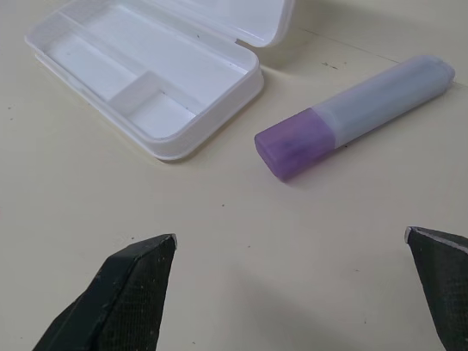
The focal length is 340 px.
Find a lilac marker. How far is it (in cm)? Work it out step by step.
Position in the image: (299, 141)
Endpoints: (345, 91), (367, 132)
Size in the image = √((367 − 345)² + (132 − 91)²) = 47 px
Physical size ≈ 2.3 cm
Distance from the camera = focal length × physical size / size in the image = 340 × 2.3 / 47 = 16.6 cm
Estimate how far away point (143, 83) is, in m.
0.23
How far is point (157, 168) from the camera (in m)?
0.19
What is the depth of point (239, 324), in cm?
12.8
